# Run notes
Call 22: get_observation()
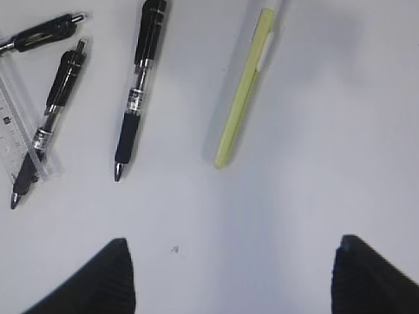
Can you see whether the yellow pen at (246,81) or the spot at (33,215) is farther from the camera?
The spot at (33,215)
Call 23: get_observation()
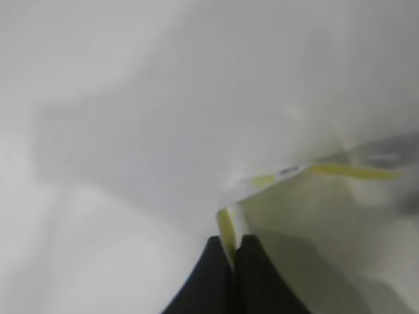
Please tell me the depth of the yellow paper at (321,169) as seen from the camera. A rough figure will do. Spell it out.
One hundred thirty-six millimetres
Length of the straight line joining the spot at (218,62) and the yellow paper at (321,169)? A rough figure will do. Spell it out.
Forty-eight millimetres
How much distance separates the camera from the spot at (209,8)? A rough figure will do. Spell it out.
One hundred thirty-five millimetres
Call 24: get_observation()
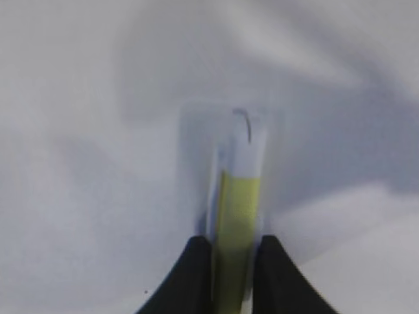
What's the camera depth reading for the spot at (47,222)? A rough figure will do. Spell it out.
One hundred twenty-two millimetres
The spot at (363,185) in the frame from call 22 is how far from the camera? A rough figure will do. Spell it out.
Two hundred ninety-seven millimetres
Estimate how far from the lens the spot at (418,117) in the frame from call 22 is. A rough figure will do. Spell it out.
Two hundred eighty-two millimetres
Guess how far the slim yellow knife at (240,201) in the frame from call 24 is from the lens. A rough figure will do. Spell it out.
One hundred thirteen millimetres
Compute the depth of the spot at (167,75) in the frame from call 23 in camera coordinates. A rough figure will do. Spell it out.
One hundred forty millimetres
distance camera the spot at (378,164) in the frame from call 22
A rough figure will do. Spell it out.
Two hundred ninety-two millimetres
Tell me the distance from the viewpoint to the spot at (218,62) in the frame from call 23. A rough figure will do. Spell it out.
One hundred thirty-seven millimetres
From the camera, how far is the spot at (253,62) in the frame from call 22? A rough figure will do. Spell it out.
Two hundred ninety-three millimetres
